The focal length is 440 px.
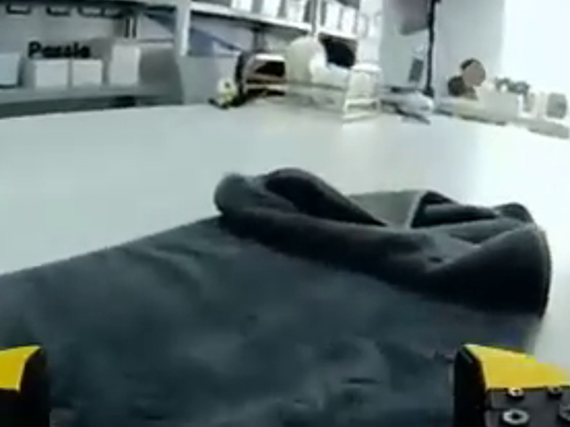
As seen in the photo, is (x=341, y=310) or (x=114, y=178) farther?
(x=114, y=178)

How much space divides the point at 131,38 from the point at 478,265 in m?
3.117

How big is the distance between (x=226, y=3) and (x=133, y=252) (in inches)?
119.15

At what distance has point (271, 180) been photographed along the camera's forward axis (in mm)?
449

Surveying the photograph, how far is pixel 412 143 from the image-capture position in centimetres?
107.5

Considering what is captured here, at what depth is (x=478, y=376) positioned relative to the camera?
99 mm

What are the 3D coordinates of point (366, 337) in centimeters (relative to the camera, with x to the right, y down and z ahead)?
(5.4, 8.2, 27.9)

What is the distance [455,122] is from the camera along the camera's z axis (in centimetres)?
163.4

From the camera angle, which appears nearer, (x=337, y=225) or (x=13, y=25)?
(x=337, y=225)

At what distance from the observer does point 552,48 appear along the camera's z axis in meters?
4.823

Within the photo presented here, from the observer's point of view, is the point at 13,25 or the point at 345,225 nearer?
the point at 345,225

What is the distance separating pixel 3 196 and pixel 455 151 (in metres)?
0.979

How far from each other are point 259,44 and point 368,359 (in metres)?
4.116

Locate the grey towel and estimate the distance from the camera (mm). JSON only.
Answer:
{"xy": [261, 392], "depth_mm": 220}

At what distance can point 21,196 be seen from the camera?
0.451 m

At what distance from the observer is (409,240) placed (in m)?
0.367

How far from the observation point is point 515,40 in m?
5.104

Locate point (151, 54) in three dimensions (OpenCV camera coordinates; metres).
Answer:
(-0.888, -1.056, 2.697)
